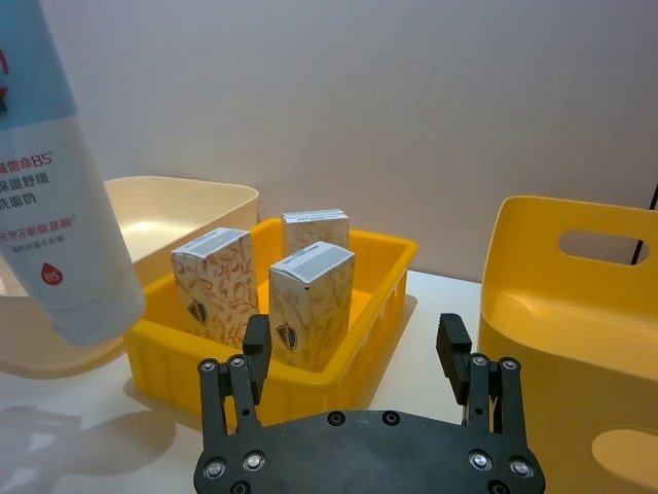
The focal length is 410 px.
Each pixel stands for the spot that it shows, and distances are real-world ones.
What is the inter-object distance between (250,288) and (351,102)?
262 mm

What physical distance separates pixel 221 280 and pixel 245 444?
0.706ft

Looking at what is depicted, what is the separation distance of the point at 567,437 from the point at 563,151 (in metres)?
0.321

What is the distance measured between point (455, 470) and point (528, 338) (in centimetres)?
33.6

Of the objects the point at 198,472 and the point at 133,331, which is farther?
the point at 133,331

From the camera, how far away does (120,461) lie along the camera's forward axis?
258 millimetres

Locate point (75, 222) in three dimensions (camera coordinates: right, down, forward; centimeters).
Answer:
(-12.0, -1.1, 18.9)

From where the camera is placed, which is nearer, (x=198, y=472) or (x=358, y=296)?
(x=198, y=472)

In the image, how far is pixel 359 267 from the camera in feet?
1.472

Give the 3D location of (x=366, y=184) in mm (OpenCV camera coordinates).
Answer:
(45, -79, 513)

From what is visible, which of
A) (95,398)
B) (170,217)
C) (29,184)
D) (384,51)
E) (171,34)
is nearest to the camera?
(29,184)

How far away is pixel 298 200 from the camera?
0.561 meters

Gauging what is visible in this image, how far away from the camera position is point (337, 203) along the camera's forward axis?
53.9cm

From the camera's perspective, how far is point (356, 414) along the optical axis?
0.399ft

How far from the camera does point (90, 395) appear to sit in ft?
1.008

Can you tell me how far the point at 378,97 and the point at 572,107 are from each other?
0.657ft

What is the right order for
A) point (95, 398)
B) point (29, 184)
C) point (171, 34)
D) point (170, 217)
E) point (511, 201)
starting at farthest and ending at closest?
point (170, 217), point (171, 34), point (511, 201), point (95, 398), point (29, 184)

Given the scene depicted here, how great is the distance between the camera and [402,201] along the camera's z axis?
502 mm

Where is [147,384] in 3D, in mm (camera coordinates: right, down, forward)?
(-137, 103, 301)

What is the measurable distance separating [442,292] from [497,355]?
0.280 meters

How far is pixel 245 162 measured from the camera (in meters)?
0.572

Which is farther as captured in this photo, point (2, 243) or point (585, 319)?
point (585, 319)

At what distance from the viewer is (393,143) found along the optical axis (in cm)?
48.1
